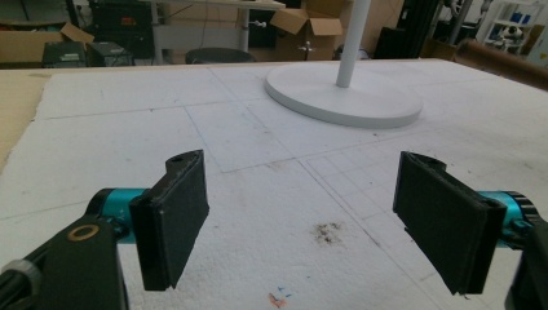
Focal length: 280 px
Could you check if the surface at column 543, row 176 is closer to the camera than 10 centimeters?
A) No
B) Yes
A
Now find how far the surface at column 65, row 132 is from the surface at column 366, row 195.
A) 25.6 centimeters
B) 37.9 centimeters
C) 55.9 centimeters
A
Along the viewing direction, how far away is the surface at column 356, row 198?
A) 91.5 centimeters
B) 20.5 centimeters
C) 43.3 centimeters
B
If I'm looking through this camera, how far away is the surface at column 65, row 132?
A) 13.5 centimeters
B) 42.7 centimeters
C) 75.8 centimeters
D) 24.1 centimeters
D
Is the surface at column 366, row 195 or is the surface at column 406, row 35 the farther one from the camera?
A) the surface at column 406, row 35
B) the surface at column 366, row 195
A
